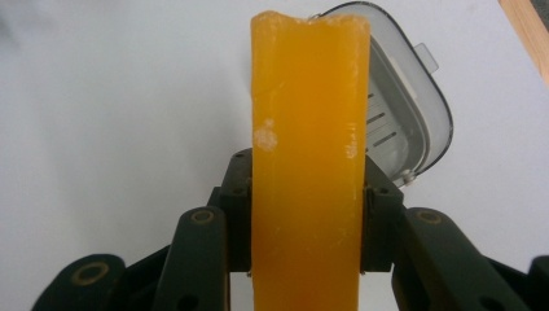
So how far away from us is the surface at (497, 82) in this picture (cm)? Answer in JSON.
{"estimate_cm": 25.2}

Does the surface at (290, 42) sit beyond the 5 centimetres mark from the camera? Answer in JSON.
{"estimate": true}

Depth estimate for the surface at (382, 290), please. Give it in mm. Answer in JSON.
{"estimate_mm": 212}

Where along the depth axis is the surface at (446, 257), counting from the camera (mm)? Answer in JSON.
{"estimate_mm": 57}

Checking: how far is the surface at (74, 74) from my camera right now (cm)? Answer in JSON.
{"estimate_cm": 21.3}

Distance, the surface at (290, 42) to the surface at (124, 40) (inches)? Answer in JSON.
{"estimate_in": 8.0}

